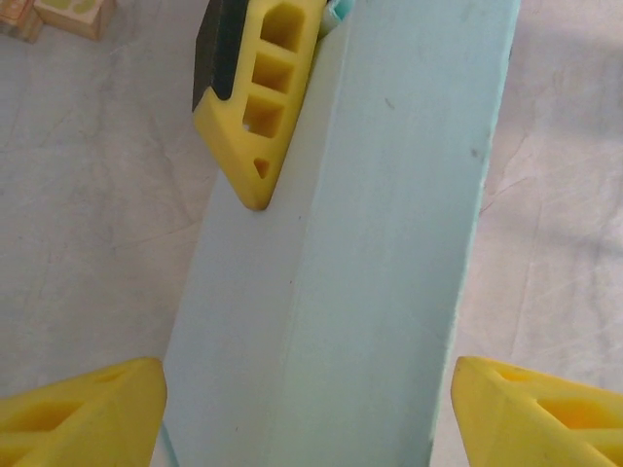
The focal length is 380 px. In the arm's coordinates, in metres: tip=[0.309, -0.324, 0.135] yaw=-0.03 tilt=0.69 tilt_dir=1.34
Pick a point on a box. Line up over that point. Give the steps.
Box: at (359, 224)
Going straight down, the gripper lands at: (309, 379)
Error right in the image ≈ 0.007 m
Error up in the image ≈ 0.033 m
Image right, in the arm's axes = (cos(yaw), sin(yaw)) = (cos(-0.03), sin(-0.03)) = (1.000, -0.030)
Image up, in the arm's axes = (-sin(yaw), cos(yaw)) = (0.030, 1.000)
Move = error right × image right + error up × image up = 0.007 × (1.000, -0.030) + 0.033 × (0.030, 1.000) = (0.008, 0.033) m
Target = tip + move = (0.309, -0.324) + (0.008, 0.033) = (0.317, -0.291) m
Distance to move = √(0.008² + 0.033²) = 0.034 m
Lined up before the move (within 0.02 m)? 0.034 ≥ 0.02, so no
